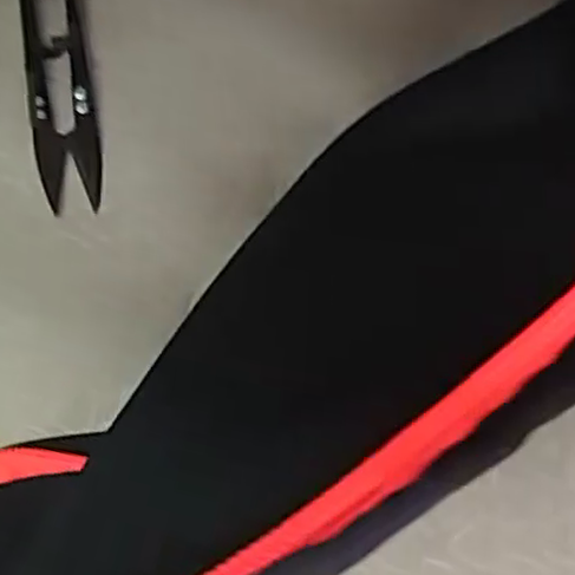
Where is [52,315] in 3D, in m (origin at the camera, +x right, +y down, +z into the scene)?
(-0.072, 0.009, 0.255)

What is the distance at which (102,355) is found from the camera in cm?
25.0

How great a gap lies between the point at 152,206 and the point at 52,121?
4.8cm

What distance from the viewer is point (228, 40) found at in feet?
0.928

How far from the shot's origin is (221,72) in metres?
0.279

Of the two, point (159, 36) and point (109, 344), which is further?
point (159, 36)

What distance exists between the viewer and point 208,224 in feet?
0.868

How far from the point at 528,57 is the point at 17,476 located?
0.176 m

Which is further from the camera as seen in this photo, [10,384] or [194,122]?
[194,122]

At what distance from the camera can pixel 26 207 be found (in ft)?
0.864

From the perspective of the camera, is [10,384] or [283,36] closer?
[10,384]

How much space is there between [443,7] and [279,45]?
6.2 centimetres

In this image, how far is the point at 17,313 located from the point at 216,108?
93 mm

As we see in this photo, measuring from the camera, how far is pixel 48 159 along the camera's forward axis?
0.897ft

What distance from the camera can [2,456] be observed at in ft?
0.743

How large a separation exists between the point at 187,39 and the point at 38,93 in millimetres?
54

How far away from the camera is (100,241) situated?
265 mm

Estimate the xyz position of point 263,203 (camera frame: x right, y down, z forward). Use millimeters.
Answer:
(-8, -27, 267)

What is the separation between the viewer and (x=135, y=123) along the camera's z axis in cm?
27.8

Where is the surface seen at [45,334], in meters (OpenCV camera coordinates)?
(-0.074, 0.014, 0.252)

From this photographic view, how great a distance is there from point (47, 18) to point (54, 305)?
10.9 centimetres
